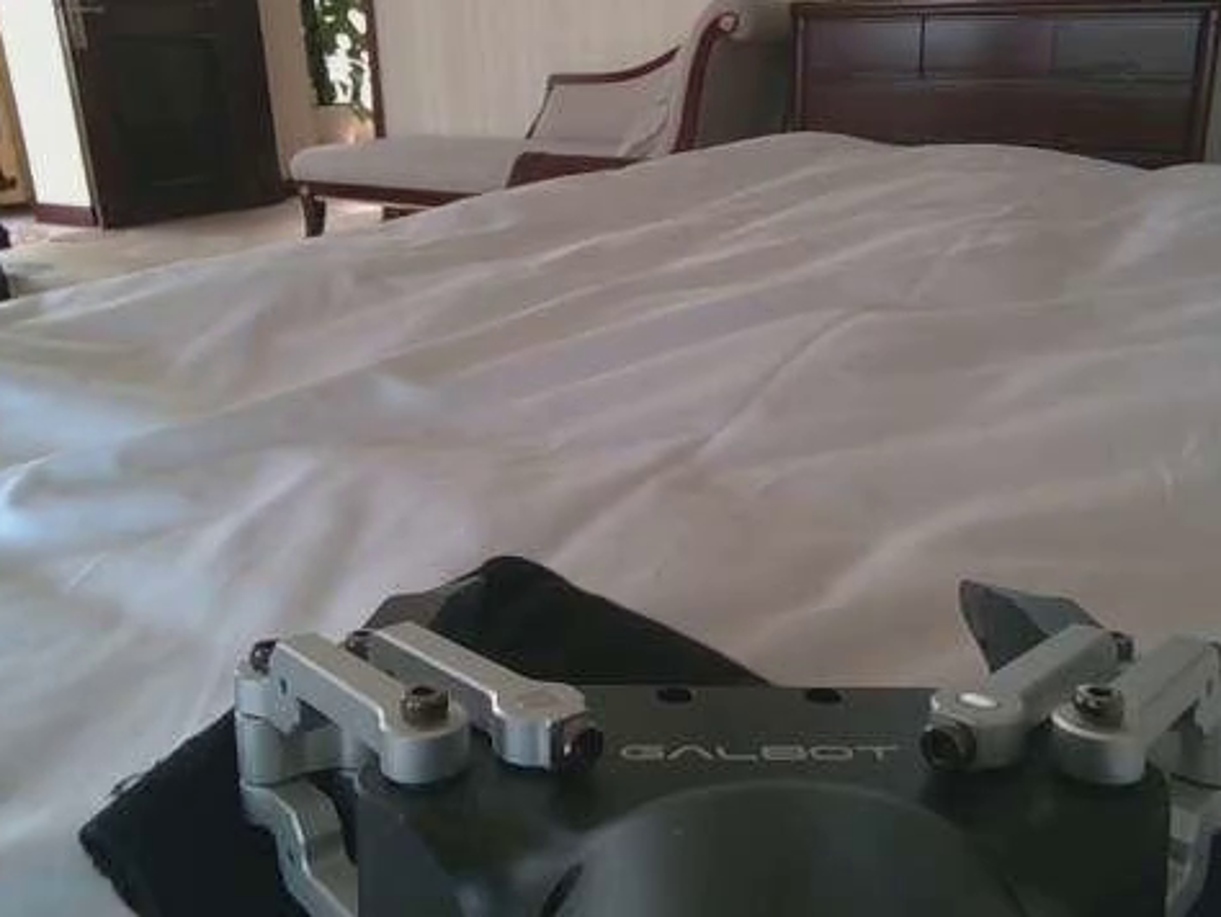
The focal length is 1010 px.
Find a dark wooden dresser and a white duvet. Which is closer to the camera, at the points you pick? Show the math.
Dark wooden dresser: at (1103, 75), depth ≈ 266.5 cm
White duvet: at (786, 385), depth ≈ 48.6 cm
Depths: 48.6 < 266.5
Closer to the camera: white duvet
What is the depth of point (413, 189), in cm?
351.7
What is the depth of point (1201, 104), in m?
2.584
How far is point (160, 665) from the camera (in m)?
0.291
